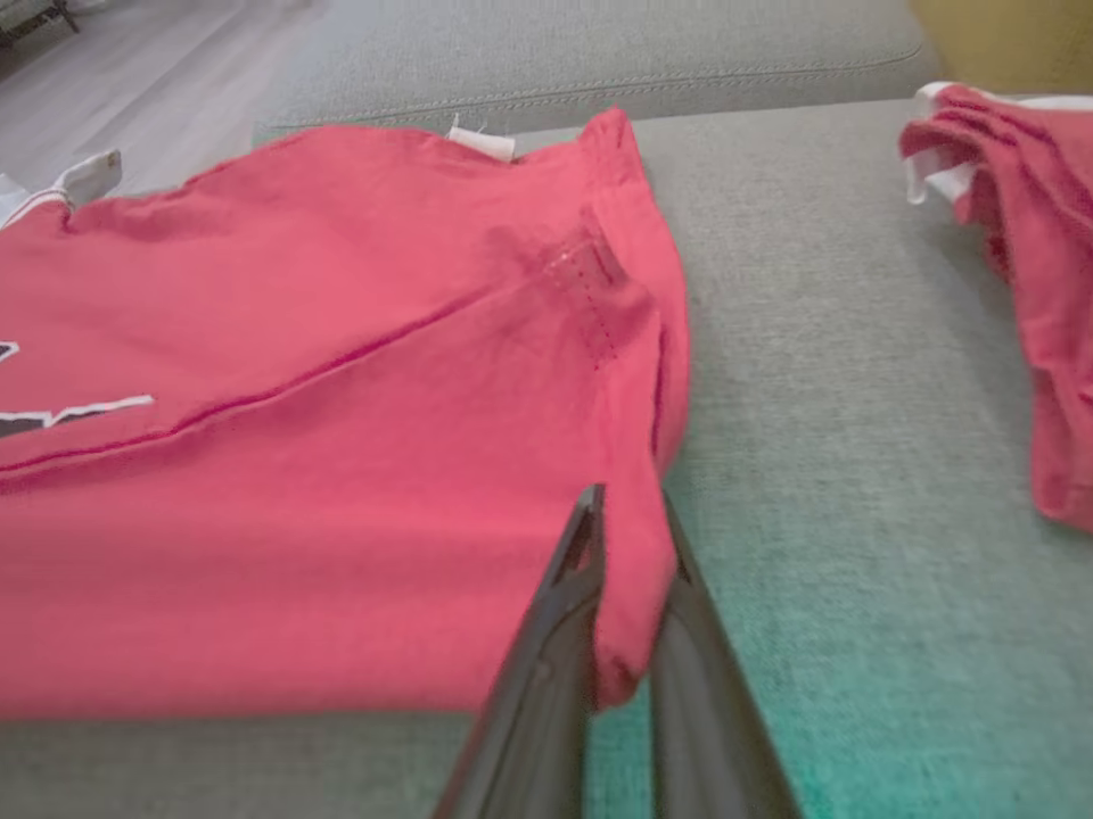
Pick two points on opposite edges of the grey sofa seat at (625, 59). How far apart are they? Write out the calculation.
True size ≈ 49.3 cm
Edges: (282, 72), (929, 49)
Size in pixels = √((929 - 282)² + (72 - 49)²) = 647 px
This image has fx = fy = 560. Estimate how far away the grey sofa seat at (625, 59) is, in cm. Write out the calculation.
Distance from the camera = focal length × true size / size in pixels = 560 × 49.3 / 647 = 42.7 cm
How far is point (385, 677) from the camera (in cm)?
10.4
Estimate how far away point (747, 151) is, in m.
0.233
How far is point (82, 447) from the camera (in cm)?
13.8
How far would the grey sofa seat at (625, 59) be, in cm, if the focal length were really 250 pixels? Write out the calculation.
Distance from the camera = focal length × true size / size in pixels = 250 × 49.3 / 647 = 19.0 cm
